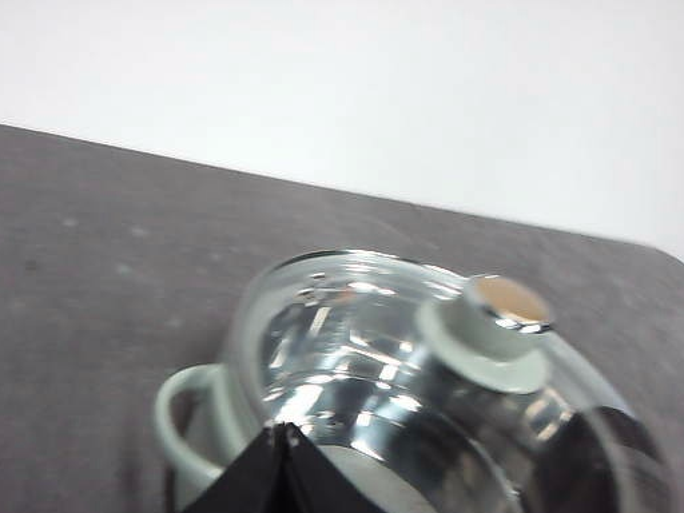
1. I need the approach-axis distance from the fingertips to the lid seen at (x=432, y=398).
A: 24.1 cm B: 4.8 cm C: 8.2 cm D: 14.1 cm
A
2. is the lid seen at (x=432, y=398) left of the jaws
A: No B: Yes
A
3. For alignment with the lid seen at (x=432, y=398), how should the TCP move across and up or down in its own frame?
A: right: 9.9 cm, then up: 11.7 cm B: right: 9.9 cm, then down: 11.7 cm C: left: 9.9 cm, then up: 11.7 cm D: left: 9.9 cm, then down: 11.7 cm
B
